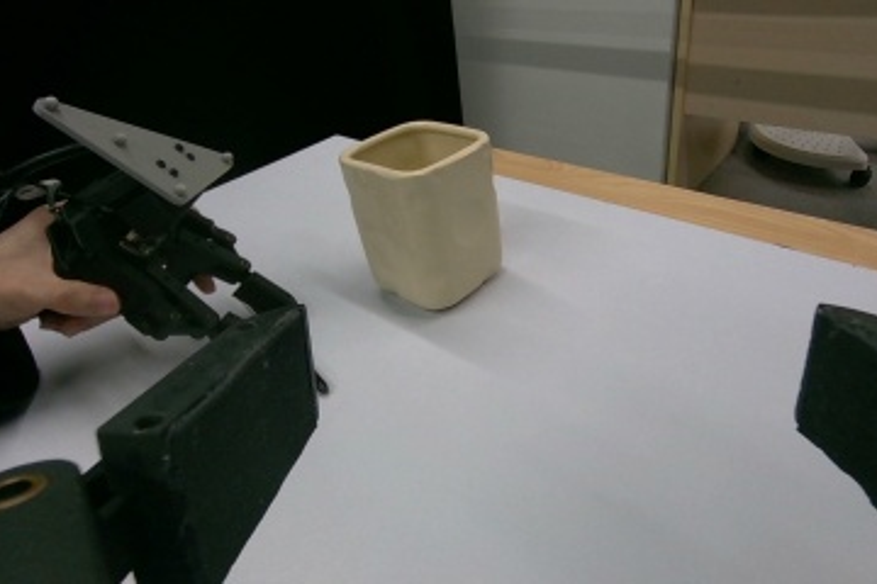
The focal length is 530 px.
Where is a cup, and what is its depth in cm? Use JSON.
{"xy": [427, 147], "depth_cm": 38.4}
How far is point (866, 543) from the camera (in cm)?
22.1
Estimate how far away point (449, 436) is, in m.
0.287
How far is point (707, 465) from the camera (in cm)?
25.8
